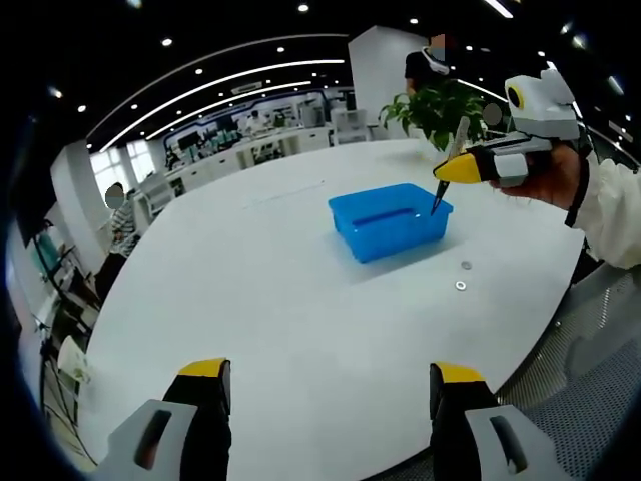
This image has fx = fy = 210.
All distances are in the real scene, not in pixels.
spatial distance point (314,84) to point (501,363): 633 cm.
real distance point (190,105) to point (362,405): 654 cm.
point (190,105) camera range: 347 cm.
